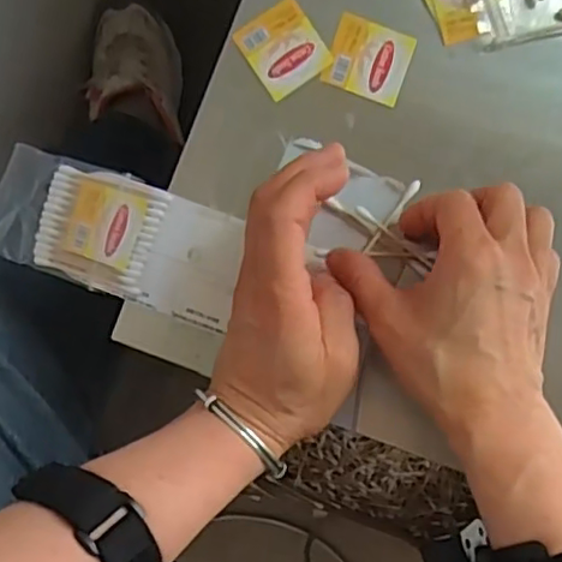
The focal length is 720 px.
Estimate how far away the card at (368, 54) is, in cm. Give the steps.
Edge pixels: (330, 45), (406, 73)
Real size: about 4.5 cm
Size in the image = sqrt((406 - 330)^2 + (73 - 45)^2) = 81 px
Distance from the camera = focal length * real size / size in the image = 720 * 4.5 / 81 = 40.0 cm
